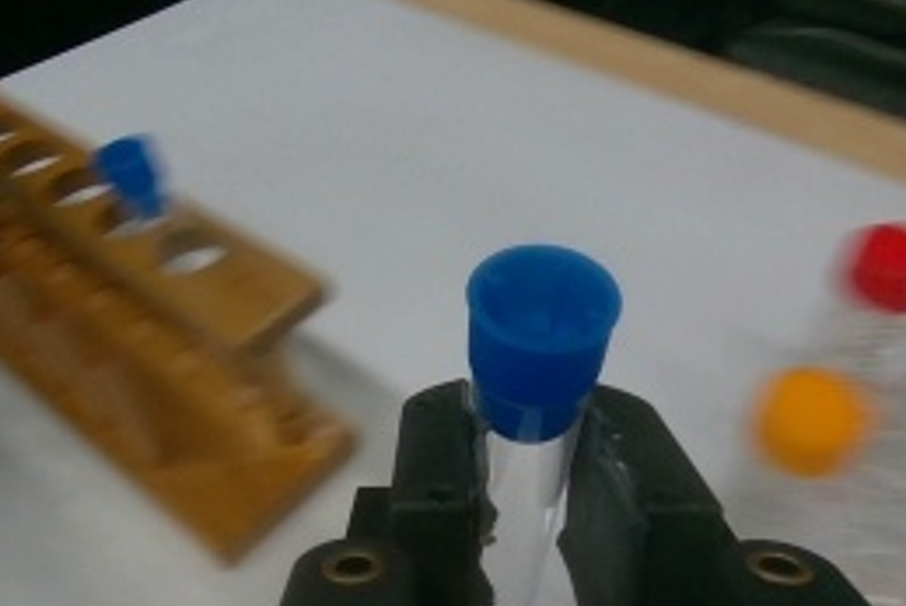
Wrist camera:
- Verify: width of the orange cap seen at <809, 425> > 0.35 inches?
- Yes
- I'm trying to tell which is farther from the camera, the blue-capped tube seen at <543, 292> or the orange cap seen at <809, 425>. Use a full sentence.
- In this photo, of the blue-capped tube seen at <543, 292> and the orange cap seen at <809, 425>, the more distant one is the orange cap.
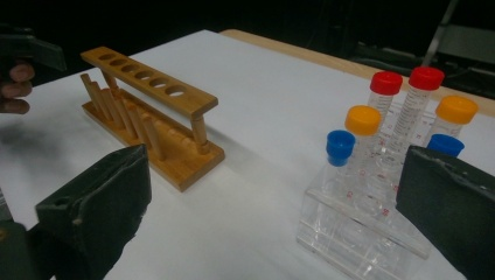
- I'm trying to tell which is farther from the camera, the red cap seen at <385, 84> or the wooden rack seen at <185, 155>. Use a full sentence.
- In this photo, of the red cap seen at <385, 84> and the wooden rack seen at <185, 155>, the more distant one is the wooden rack.
